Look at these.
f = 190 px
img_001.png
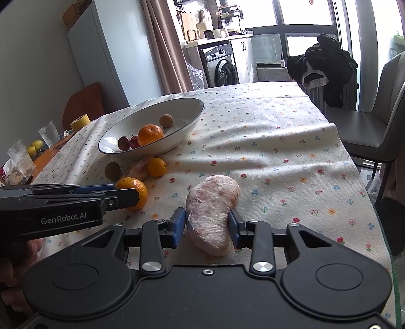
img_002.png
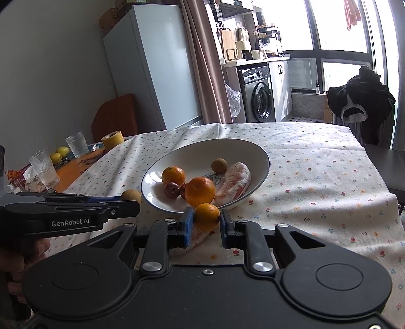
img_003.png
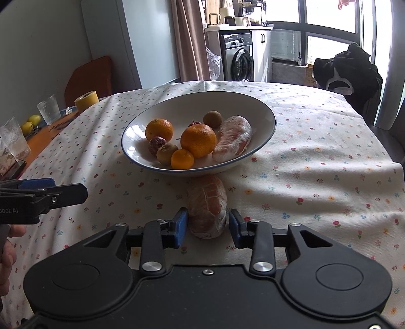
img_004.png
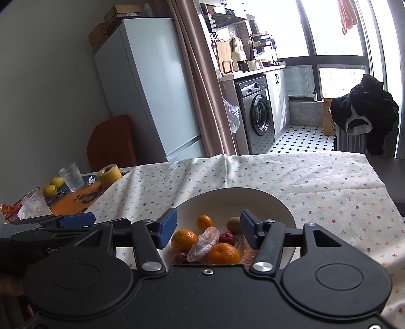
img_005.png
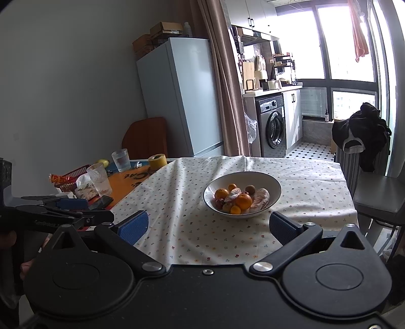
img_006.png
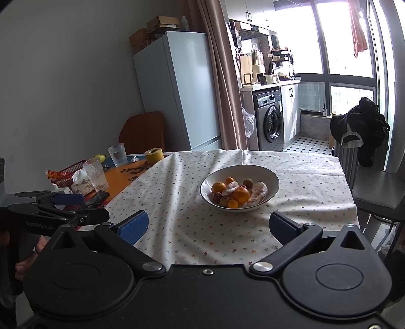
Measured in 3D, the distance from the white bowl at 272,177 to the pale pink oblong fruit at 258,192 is 71 mm.
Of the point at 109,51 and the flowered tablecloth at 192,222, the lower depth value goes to the flowered tablecloth at 192,222.
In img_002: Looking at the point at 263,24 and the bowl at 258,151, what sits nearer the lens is the bowl at 258,151.
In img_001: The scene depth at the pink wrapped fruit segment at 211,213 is 133 mm.
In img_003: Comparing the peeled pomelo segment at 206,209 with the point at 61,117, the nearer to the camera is the peeled pomelo segment at 206,209.
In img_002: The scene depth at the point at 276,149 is 377 mm.
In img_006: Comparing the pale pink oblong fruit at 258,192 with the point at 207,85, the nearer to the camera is the pale pink oblong fruit at 258,192.
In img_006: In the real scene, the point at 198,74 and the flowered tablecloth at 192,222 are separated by 1166 mm, point to point.
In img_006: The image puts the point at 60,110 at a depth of 1060 mm.
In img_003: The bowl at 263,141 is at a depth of 190 mm.
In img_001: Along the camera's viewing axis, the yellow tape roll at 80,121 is 580 mm out.
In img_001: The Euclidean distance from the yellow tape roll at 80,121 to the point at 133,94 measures 591 mm.
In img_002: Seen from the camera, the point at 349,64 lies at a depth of 1732 mm.
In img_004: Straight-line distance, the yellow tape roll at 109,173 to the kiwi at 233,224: 456 mm.
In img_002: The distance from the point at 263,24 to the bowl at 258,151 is 2944 mm.
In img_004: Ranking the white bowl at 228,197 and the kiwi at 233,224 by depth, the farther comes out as the white bowl.
